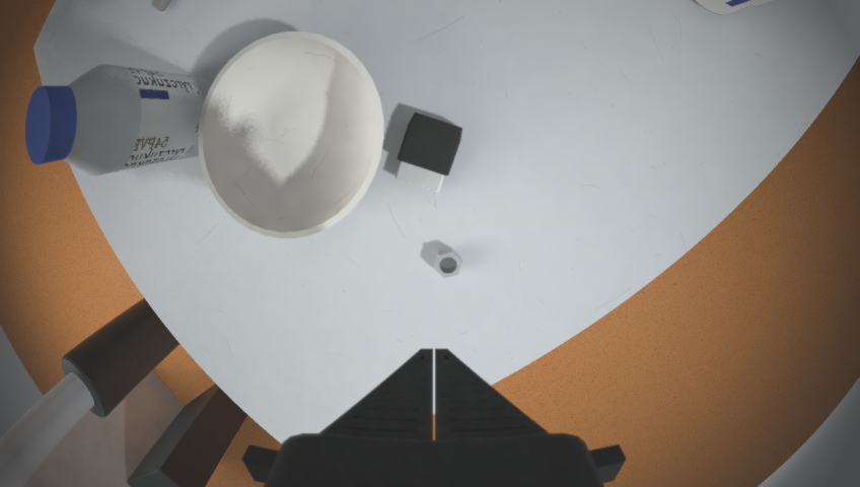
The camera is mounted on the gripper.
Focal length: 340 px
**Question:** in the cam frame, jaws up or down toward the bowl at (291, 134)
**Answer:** up

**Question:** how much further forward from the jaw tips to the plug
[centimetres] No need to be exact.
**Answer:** 6 cm

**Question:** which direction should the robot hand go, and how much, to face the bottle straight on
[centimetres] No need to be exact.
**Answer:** 12 cm left, 9 cm up

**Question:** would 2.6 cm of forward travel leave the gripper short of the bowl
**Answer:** yes

